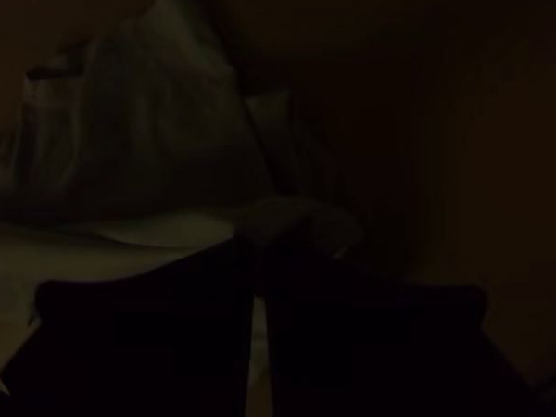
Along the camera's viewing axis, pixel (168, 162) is 15 centimetres out.
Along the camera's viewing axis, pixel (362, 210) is 19 centimetres out.
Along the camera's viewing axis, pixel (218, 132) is 14 centimetres out.
